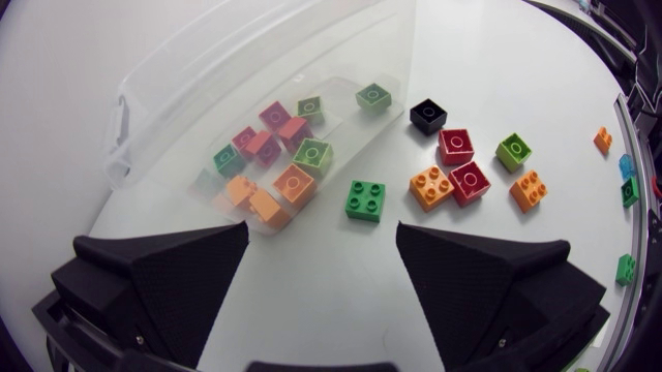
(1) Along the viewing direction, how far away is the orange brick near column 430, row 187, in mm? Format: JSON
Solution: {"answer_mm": 192}
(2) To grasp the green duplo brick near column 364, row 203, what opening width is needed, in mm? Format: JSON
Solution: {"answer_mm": 32}
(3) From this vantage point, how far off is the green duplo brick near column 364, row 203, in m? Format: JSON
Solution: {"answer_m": 0.205}
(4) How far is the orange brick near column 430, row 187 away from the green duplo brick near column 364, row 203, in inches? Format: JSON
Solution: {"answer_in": 2.4}
